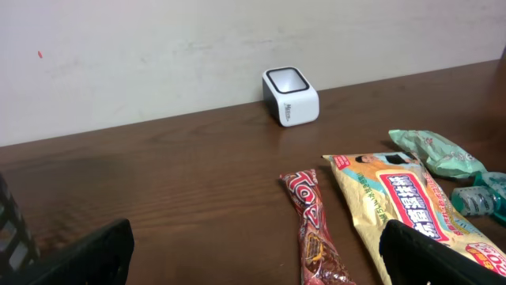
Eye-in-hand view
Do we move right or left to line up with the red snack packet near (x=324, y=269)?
Right.

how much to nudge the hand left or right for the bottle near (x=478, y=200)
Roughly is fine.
25 centimetres right.

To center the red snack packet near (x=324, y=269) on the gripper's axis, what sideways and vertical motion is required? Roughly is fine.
6 centimetres right and 14 centimetres down.

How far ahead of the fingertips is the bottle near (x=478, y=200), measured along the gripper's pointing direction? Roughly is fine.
~16 centimetres.

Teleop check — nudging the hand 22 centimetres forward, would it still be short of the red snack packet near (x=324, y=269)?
No.

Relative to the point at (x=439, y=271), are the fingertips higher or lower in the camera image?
Higher.

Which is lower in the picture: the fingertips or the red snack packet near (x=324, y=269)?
The red snack packet near (x=324, y=269).

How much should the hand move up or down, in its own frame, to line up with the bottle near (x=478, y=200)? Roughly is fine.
11 centimetres down.

